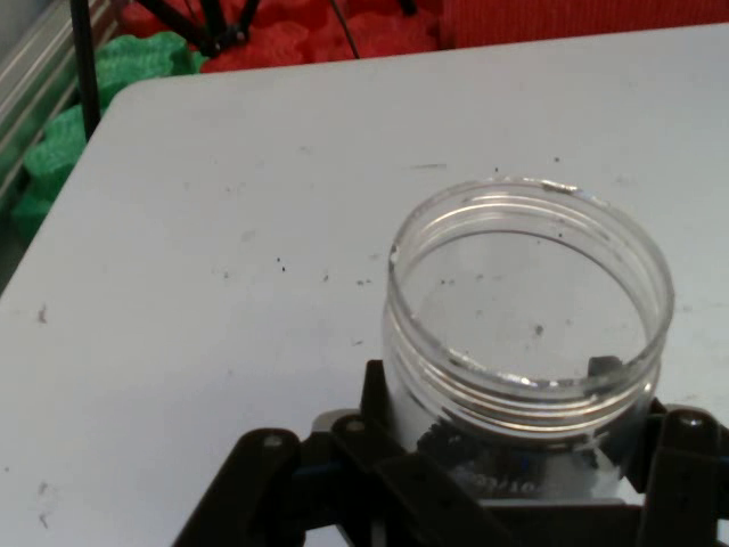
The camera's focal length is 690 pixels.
what depth is point (64, 304) at
(in centimeters) Round it.

Roughly 47 cm

Which is at less depth: point (213, 124) or point (305, 342)?

Point (305, 342)

Point (128, 27) — depth? (in centimeters) Round it.

Roughly 91 cm

Would you say point (705, 241) lies more than 20 cm from where the camera is?

Yes

Calculate the distance from point (705, 241) to point (305, 342). (in centimeters) Round it.

Roughly 25 cm

How far is point (269, 210) from me, looking through this camera? (in centimeters) Round it.

Roughly 51 cm

